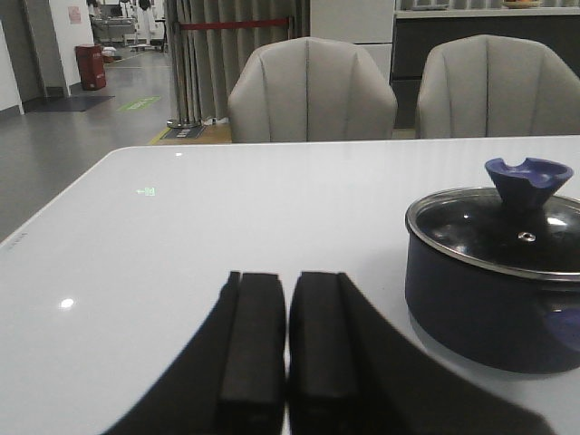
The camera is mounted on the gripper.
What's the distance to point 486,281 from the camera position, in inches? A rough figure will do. around 12 in
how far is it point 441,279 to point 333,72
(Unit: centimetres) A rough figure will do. around 101 cm
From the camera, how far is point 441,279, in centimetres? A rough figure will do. around 34 cm
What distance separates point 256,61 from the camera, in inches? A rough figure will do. around 48 in
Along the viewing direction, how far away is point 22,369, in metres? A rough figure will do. around 0.36 m
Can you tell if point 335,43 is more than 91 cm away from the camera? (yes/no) yes
